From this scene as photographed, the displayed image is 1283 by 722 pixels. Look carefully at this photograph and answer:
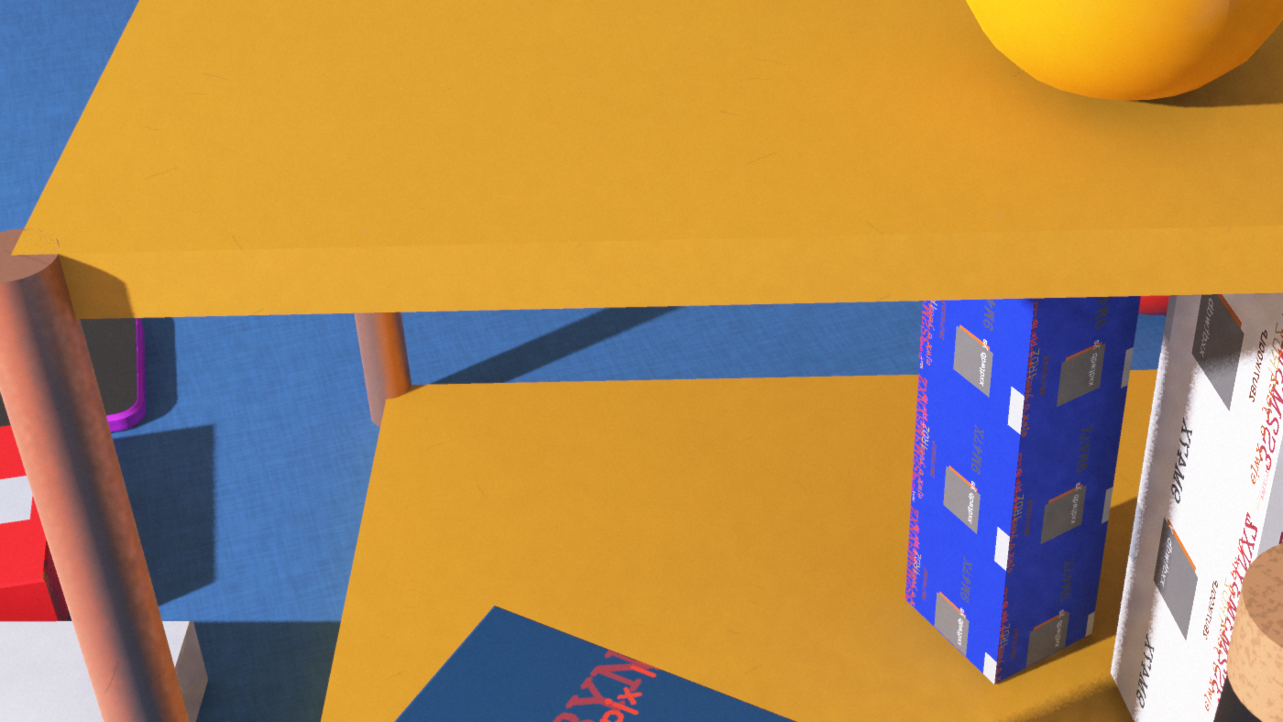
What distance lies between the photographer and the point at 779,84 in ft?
1.209

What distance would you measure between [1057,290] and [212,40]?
0.181 metres

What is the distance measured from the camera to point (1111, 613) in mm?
601

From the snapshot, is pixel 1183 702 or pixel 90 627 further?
pixel 1183 702

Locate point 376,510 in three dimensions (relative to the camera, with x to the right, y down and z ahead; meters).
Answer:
(-0.091, 0.052, 0.654)

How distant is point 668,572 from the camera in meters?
0.624

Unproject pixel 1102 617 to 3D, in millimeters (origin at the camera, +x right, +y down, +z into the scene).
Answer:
(146, 81, 599)

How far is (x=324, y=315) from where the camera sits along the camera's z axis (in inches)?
30.38

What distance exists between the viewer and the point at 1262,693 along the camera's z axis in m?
0.300

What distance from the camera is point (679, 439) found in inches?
26.69

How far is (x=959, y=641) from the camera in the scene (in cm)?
58.7

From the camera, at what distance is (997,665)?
573 millimetres

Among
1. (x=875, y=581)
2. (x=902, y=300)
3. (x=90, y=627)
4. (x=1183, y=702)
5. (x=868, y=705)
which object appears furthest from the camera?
(x=875, y=581)

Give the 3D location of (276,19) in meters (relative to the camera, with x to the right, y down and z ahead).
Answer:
(-0.077, -0.072, 0.399)

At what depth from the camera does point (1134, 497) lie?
644 millimetres

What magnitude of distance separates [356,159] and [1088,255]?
0.134 m

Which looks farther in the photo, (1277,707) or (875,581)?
(875,581)

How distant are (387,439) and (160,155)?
0.335 m

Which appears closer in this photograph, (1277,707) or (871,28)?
(1277,707)

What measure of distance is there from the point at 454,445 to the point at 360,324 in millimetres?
56

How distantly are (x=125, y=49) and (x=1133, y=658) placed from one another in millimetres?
337

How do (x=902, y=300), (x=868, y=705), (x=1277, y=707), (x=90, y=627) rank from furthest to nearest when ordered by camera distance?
(x=868, y=705) > (x=90, y=627) > (x=902, y=300) > (x=1277, y=707)

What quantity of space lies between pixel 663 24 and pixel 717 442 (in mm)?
302
